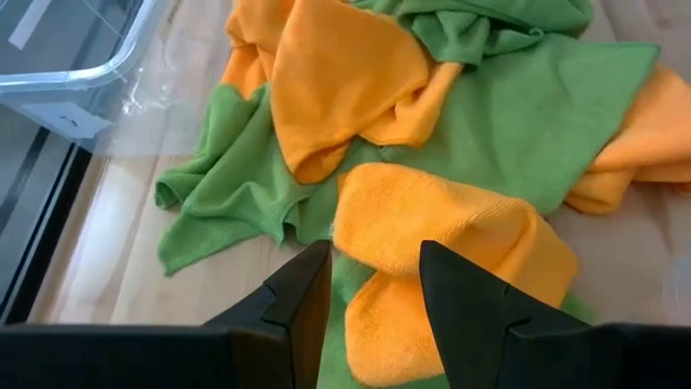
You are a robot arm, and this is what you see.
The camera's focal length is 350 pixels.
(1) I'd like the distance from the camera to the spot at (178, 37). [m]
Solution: I'd say 0.508 meters.
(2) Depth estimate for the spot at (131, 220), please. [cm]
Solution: Approximately 38.3 centimeters.
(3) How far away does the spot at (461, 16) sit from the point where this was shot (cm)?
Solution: 35.8 centimeters, roughly.
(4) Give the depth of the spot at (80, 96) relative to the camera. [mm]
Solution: Depth: 303 millimeters.
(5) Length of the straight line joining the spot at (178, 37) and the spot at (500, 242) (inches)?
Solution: It's about 20.6 inches.
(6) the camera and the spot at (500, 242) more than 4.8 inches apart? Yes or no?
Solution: yes
